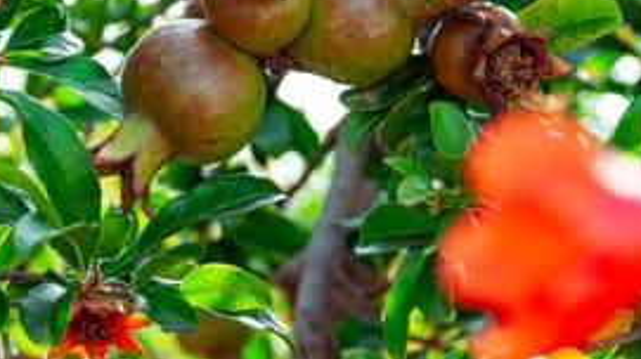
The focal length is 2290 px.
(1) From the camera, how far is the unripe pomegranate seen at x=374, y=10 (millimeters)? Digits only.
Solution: 745
